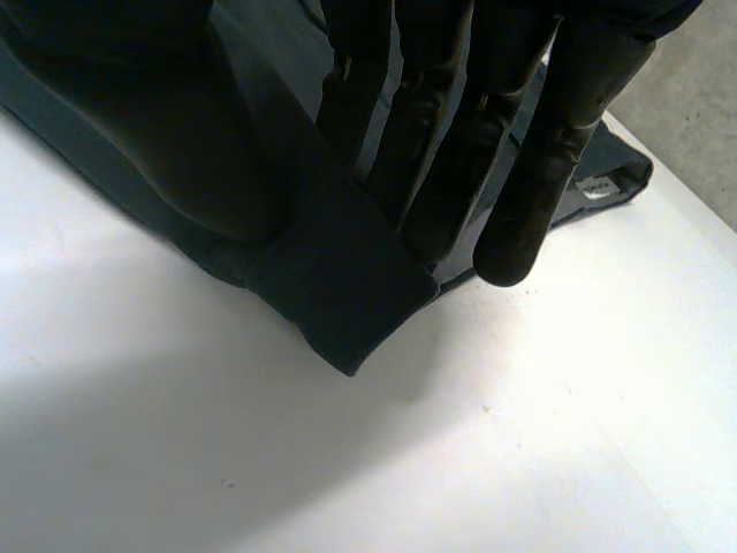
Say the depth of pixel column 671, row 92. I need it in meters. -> About 0.60 m.
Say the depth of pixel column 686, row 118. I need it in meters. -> About 0.59 m.
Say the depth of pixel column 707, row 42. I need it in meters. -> About 0.56 m.
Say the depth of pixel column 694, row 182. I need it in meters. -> About 0.59 m.
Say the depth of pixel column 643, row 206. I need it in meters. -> About 0.48 m.
